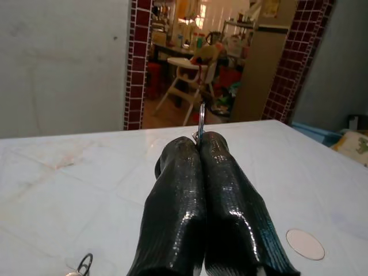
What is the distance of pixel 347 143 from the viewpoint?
3.753 feet

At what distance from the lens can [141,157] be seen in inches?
18.39

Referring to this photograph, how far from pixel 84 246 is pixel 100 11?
2.591ft

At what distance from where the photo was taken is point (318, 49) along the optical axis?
48.85 inches

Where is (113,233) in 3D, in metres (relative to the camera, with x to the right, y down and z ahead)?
(-0.088, 0.125, 0.290)

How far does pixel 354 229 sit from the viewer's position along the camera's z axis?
14.69 inches

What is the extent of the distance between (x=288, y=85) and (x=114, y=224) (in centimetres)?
129.1

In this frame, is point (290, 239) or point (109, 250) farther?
point (290, 239)

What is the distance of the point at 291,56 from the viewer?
1.296 metres

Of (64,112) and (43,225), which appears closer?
(43,225)

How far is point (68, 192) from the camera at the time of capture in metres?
0.346

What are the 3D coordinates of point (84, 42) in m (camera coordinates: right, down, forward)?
(-0.348, -0.322, 0.825)

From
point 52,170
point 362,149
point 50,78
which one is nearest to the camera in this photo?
point 52,170

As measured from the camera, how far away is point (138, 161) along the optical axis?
0.452 metres

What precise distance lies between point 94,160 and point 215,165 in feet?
1.320

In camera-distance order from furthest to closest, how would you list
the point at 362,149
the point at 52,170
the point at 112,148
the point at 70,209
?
the point at 362,149
the point at 112,148
the point at 52,170
the point at 70,209

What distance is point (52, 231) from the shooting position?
0.280m

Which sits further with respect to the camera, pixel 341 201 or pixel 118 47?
pixel 118 47

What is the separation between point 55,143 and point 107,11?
56.6 centimetres

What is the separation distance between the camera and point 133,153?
479 millimetres

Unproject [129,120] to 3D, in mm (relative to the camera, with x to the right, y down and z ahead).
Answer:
(-216, -55, 944)

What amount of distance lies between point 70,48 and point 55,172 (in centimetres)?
59.6

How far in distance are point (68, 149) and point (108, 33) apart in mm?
548
